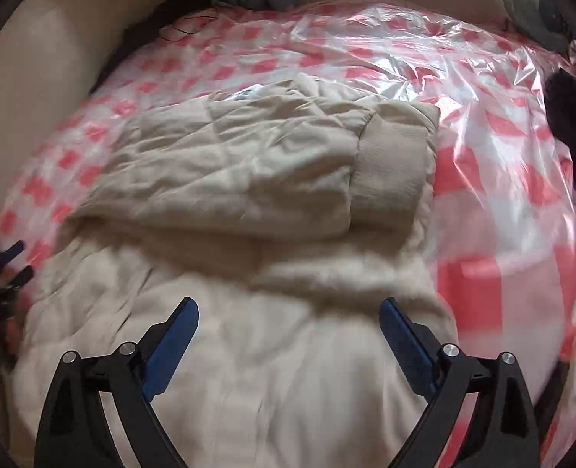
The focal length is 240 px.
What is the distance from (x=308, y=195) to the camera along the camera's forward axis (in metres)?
0.166

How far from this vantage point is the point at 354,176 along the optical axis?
6.58 inches

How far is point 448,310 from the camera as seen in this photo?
13.5 centimetres

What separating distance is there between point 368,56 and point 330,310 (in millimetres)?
475

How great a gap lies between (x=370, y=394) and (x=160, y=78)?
85.2 centimetres

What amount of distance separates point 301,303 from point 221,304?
0.206ft

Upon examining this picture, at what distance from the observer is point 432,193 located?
0.189 m

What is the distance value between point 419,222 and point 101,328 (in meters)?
0.313

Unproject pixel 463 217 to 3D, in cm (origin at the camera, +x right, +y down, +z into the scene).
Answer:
(16.1, -1.5, 17.2)

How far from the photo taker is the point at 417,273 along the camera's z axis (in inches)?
6.07

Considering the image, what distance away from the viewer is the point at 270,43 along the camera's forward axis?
490 mm

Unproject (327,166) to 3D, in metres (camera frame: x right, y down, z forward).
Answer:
(0.029, -0.049, 0.165)

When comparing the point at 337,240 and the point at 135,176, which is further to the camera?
the point at 135,176

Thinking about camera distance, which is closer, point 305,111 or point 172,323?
point 172,323

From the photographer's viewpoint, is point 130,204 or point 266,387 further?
point 130,204

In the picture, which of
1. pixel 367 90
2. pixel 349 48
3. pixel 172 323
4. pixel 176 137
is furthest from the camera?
pixel 349 48

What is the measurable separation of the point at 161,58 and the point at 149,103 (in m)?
0.268

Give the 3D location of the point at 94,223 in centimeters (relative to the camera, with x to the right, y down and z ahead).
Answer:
(-24.9, -1.4, 22.7)

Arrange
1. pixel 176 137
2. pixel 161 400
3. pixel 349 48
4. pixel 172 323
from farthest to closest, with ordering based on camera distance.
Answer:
pixel 349 48 > pixel 176 137 > pixel 161 400 > pixel 172 323

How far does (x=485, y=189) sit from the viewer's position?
0.173 m

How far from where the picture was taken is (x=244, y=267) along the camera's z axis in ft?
0.602

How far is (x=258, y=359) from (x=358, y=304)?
0.265ft

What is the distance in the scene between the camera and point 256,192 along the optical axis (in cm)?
17.2
